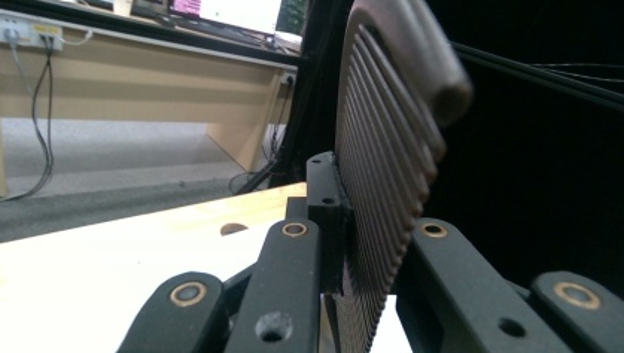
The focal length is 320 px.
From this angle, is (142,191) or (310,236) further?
(142,191)

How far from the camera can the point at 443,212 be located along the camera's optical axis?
3.923 ft

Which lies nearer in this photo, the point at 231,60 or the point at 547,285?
the point at 547,285

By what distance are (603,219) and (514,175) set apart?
250 mm

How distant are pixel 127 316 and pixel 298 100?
4.290ft

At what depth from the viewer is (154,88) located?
1.430 meters

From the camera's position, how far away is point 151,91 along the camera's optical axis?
1431mm

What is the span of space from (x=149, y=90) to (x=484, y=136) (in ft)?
4.468

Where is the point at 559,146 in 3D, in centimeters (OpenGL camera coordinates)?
(73.2, 8.8, -95.0)

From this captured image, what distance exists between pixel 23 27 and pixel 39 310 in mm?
1204

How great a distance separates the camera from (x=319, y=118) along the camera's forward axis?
4.937 feet

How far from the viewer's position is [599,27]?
0.883m

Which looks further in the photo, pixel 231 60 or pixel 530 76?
pixel 231 60

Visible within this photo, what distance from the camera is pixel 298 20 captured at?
2.164 metres

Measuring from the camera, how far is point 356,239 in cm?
8.4

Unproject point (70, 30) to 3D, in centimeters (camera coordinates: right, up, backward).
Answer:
(-85.6, 51.8, -113.3)

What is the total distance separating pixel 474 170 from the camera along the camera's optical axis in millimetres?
1107

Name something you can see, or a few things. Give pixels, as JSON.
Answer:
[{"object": "dark comb", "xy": [386, 157]}]
